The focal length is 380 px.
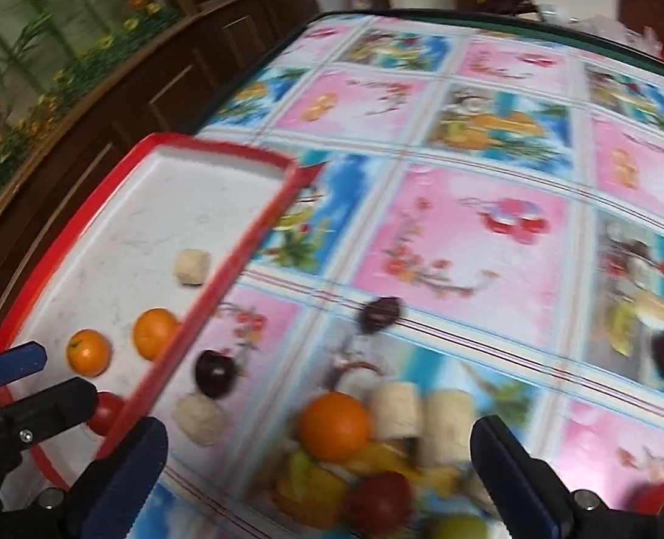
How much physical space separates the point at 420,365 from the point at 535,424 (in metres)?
0.071

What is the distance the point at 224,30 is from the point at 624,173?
1.325 meters

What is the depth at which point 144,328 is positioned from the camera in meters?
0.213

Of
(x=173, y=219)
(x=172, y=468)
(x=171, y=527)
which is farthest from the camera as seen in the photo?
(x=173, y=219)

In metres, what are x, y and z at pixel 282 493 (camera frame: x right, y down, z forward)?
(-0.025, 0.116, 0.169)

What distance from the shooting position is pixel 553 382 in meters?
0.168

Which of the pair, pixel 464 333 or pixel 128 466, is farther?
pixel 464 333

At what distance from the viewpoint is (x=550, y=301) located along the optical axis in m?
0.193

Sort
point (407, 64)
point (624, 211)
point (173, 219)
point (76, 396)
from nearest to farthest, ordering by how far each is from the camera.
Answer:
1. point (76, 396)
2. point (624, 211)
3. point (173, 219)
4. point (407, 64)

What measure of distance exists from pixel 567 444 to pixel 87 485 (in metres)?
0.200

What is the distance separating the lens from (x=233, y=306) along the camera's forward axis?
24.6cm

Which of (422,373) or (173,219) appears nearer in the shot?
(422,373)

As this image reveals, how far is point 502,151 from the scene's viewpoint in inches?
10.61

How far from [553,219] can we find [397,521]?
0.210 m

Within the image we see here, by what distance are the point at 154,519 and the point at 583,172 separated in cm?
38.9

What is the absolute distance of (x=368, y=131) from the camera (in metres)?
0.319

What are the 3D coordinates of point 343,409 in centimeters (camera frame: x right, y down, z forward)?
(0.6, 6.3, 16.1)

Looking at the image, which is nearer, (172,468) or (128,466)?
(128,466)

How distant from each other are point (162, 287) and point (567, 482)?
293 mm

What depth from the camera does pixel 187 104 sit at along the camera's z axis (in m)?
1.126

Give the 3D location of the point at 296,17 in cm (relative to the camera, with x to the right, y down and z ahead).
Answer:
(-13.2, -105.6, 129.7)

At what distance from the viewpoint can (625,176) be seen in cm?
23.0

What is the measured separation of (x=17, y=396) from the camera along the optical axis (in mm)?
236
